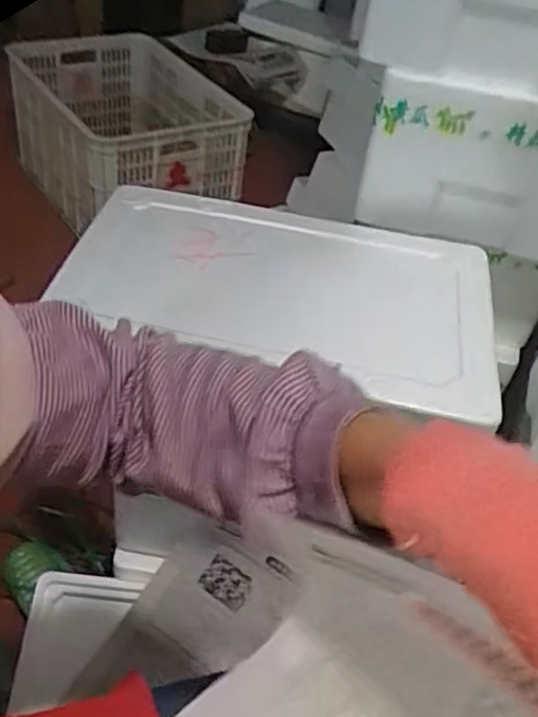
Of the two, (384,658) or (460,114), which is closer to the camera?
(384,658)

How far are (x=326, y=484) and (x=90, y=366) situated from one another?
0.14 m

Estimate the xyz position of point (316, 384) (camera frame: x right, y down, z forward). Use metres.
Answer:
(0.020, 0.011, 0.302)

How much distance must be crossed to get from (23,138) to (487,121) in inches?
49.53

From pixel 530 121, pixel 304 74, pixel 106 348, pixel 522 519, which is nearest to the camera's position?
pixel 522 519

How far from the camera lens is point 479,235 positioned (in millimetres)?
826

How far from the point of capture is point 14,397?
0.30 m

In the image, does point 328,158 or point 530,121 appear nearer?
point 530,121

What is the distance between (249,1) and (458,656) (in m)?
2.47

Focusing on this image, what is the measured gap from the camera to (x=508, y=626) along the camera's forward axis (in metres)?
0.21

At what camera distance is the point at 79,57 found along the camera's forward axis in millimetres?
1712

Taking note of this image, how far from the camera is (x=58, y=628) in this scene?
2.824 ft

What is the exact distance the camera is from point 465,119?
0.74 meters

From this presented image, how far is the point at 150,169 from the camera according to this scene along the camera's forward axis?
1402 mm

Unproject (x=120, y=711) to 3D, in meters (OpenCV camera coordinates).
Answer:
(-0.116, 0.276, 0.542)

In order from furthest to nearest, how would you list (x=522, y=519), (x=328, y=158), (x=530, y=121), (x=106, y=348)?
(x=328, y=158)
(x=530, y=121)
(x=106, y=348)
(x=522, y=519)

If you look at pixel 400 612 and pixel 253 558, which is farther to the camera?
pixel 253 558

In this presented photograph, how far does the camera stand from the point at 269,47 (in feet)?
5.83

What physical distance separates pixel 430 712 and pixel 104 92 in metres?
1.72

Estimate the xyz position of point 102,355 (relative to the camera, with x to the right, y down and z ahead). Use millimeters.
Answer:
(-83, -2, 347)

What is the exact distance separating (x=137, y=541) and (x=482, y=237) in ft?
1.82

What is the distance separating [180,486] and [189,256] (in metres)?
0.47

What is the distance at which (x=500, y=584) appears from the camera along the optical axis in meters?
0.21
